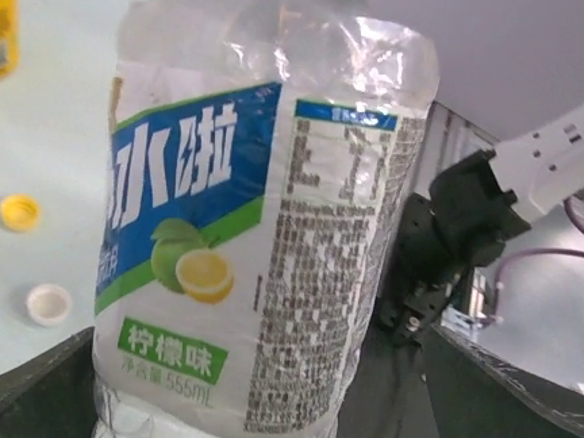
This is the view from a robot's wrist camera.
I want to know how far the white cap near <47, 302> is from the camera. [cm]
41.8 cm
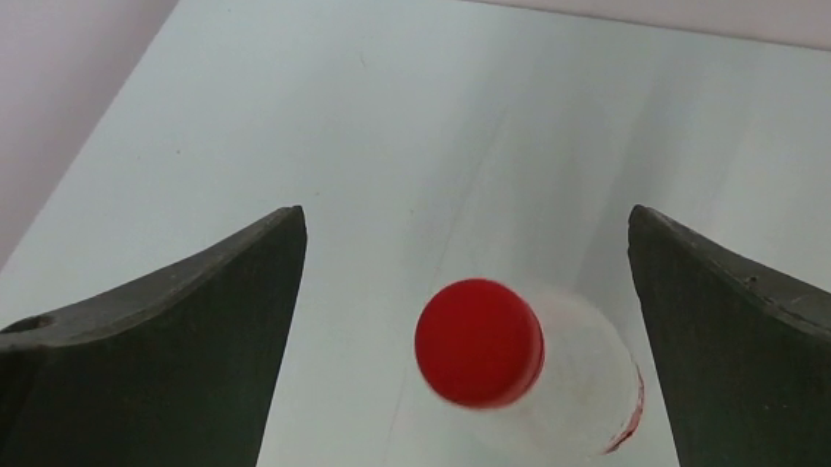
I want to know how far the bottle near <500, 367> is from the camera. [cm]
13.3 cm
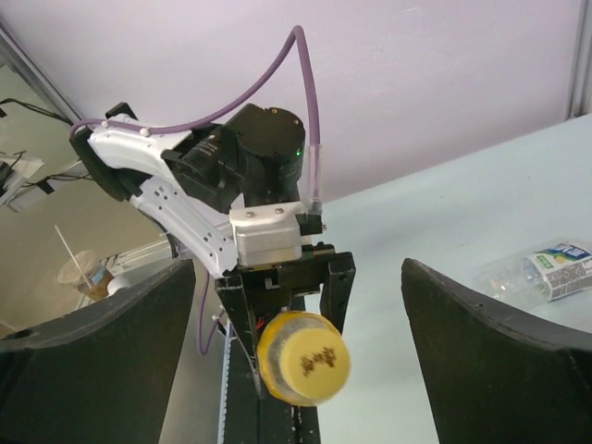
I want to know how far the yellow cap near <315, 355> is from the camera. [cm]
16.1 cm
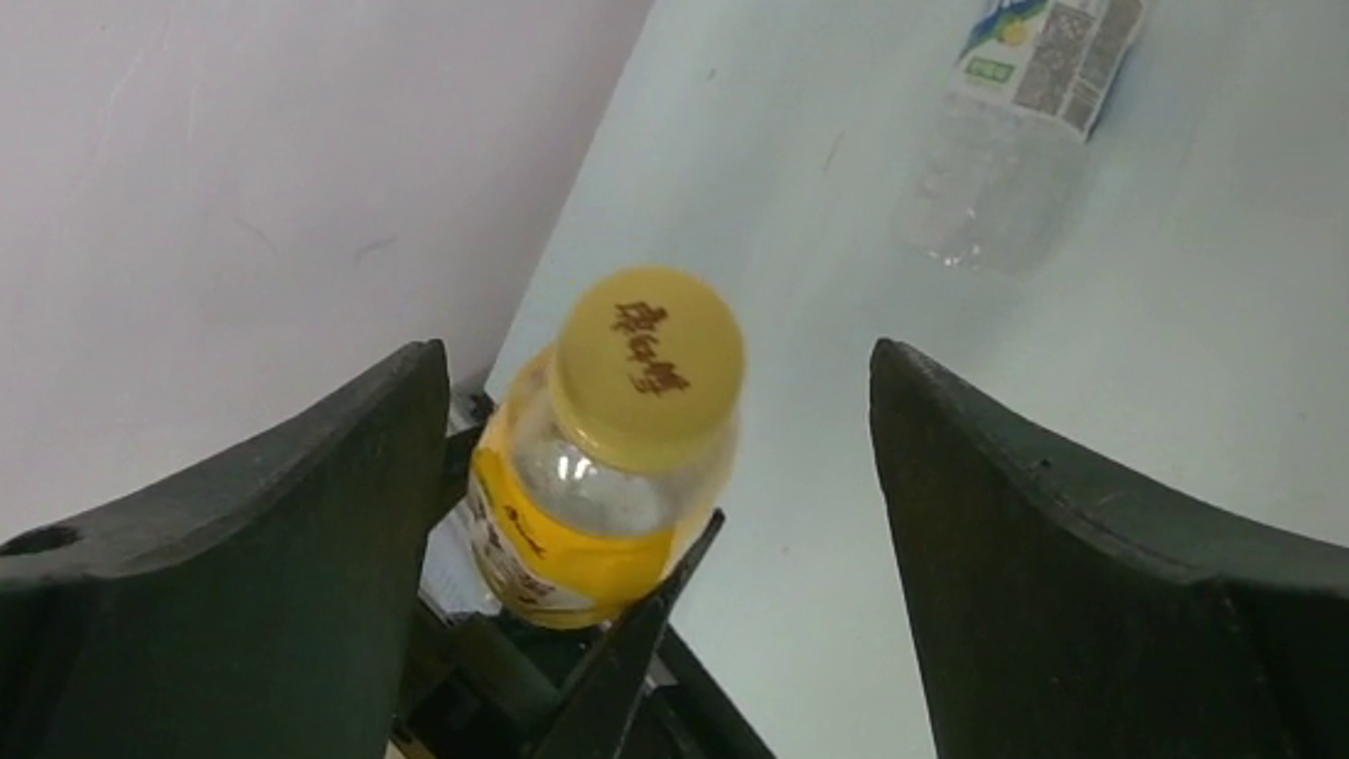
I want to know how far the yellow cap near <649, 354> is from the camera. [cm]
15.0 cm
